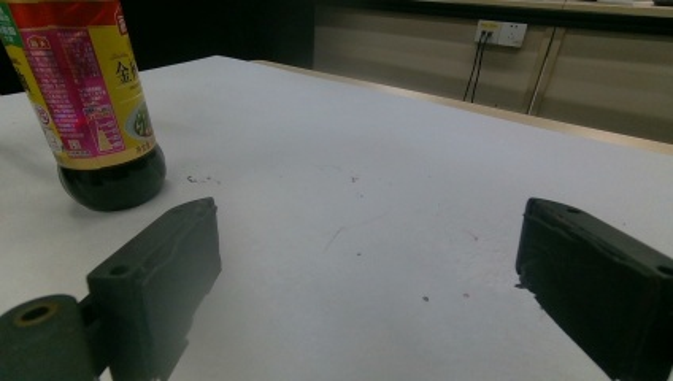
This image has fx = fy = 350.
Q1. Which of the bottle located at (89,103) and pixel (253,188) is at the front, depth-wise?
A1. the bottle located at (89,103)

Q2. Which of pixel (519,54) and pixel (373,224) is at the front, depth-wise?
A2. pixel (373,224)

Q3. Which of pixel (429,186) and pixel (375,223) is at the front, depth-wise?
A3. pixel (375,223)

Q4. Depth to pixel (449,230), please.
A4. 228 mm

Q5. How far is the bottle located at (89,103) from pixel (375,223)?
A5. 189 mm

Q6. Tell me how far it is between pixel (429,186) and pixel (253,188).
A6. 138 mm

